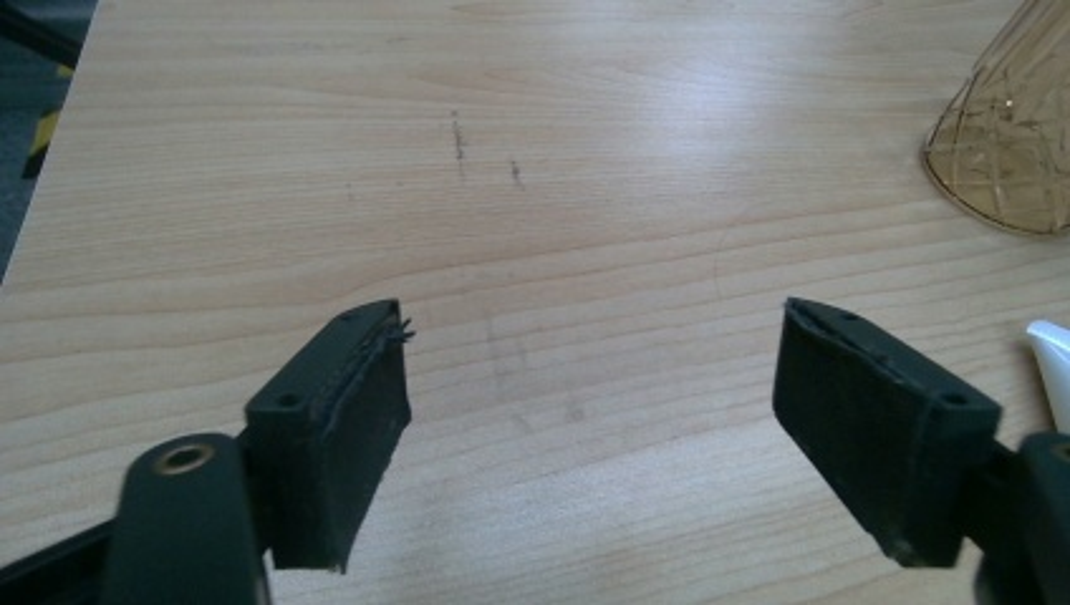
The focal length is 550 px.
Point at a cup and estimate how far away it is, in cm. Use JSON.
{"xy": [1008, 139], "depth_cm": 22.4}
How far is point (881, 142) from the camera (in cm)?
25.1
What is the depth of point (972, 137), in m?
0.232
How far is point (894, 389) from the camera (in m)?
0.073
